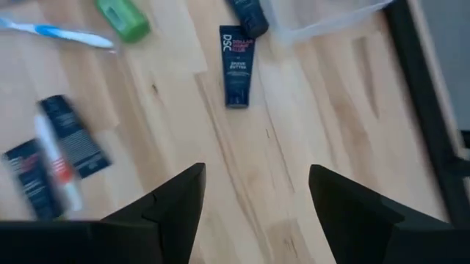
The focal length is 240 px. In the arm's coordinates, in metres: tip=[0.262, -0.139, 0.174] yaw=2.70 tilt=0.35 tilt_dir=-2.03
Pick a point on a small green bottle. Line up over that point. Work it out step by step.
Small green bottle: at (126, 18)
Going straight down, the gripper lands at: (243, 146)
Error right in the image ~ -0.134 m
Error up in the image ~ 0.148 m
Image right, in the arm's axes = (cos(yaw), sin(yaw)) = (cos(2.70), sin(2.70)) = (-0.904, 0.427)
Image up, in the arm's axes = (-sin(yaw), cos(yaw)) = (-0.427, -0.904)
Move = error right * image right + error up * image up = -0.134 * (-0.904, 0.427) + 0.148 * (-0.427, -0.904) = (0.058, -0.191) m
Target = tip + move = (0.262, -0.139) + (0.058, -0.191) = (0.320, -0.330) m
Length of the move = sqrt(0.058**2 + (-0.191)**2) = 0.200 m
Lined up before moving (within 0.02 m)? 0.200 >= 0.02, so no
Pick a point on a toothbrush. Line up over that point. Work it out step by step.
Toothbrush: at (48, 30)
Going straight down, the gripper lands at: (243, 146)
Error right in the image ~ -0.234 m
Error up in the image ~ 0.140 m
Image right, in the arm's axes = (cos(yaw), sin(yaw)) = (cos(2.70), sin(2.70)) = (-0.904, 0.427)
Image up, in the arm's axes = (-sin(yaw), cos(yaw)) = (-0.427, -0.904)
Move = error right * image right + error up * image up = -0.234 * (-0.904, 0.427) + 0.140 * (-0.427, -0.904) = (0.152, -0.226) m
Target = tip + move = (0.262, -0.139) + (0.152, -0.226) = (0.414, -0.365) m
Length of the move = sqrt(0.152**2 + (-0.226)**2) = 0.272 m
Lined up before moving (within 0.02 m)? 0.272 >= 0.02, so no
